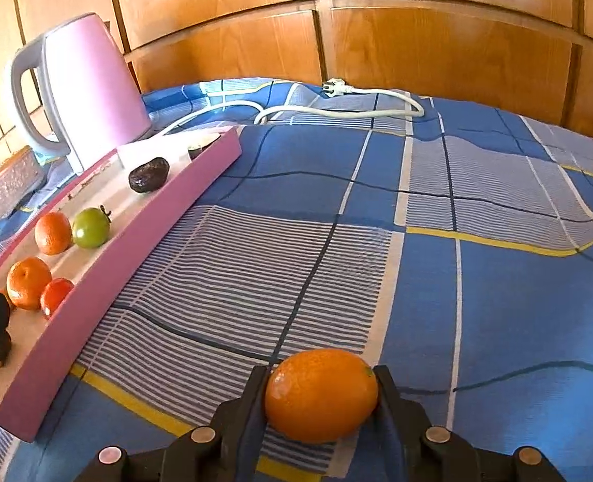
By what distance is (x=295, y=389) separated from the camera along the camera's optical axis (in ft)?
0.298

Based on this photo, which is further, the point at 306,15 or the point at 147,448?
the point at 306,15

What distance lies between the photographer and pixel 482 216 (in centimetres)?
19.7

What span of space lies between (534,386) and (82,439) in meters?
0.213

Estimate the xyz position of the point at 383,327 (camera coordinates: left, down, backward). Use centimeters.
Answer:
(-4.0, 4.0, -14.0)

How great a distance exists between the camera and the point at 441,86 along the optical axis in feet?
1.320

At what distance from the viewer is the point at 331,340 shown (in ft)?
0.453

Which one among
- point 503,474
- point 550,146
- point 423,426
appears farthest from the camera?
point 550,146

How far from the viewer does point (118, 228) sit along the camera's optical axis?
24.1 centimetres

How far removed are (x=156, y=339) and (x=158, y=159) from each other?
194mm

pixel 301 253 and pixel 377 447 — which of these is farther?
pixel 301 253

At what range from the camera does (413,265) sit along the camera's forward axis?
170 mm

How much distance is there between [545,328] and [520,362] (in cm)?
2.8

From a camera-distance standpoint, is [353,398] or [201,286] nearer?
[353,398]

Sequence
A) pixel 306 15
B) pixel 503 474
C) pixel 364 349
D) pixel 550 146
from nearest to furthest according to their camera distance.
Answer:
pixel 503 474 → pixel 364 349 → pixel 550 146 → pixel 306 15

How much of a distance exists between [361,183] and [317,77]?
30.3 centimetres

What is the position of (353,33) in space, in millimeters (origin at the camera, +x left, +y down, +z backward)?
(-76, -312, -396)

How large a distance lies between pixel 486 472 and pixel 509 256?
14.8 cm

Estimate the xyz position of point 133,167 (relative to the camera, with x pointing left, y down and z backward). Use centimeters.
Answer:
(20.1, -9.7, -35.3)

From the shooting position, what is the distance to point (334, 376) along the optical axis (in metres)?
0.091

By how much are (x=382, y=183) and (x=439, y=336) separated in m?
0.144

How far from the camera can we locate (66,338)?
0.135m

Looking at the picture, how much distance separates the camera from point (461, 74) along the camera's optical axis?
37.9 centimetres
